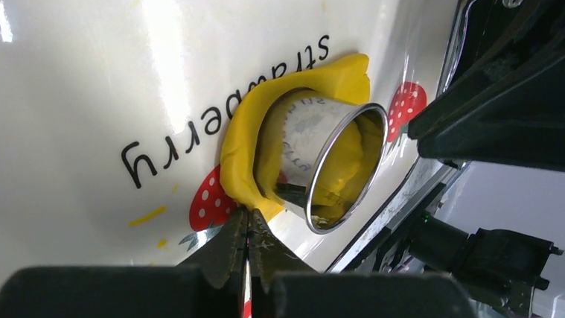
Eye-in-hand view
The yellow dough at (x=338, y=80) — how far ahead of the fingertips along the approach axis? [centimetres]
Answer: around 5.2 centimetres
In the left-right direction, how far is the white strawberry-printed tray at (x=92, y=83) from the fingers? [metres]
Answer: left: 0.039 metres
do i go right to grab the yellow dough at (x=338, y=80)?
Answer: yes
